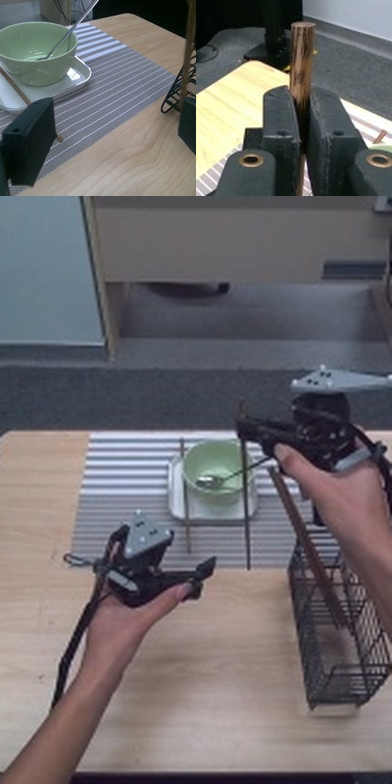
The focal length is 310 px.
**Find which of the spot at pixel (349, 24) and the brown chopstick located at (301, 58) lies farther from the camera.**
spot at pixel (349, 24)

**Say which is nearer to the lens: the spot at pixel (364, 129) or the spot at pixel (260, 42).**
spot at pixel (364, 129)

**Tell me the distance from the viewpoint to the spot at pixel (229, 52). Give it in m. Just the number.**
1.83

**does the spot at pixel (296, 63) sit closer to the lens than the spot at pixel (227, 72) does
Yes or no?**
Yes

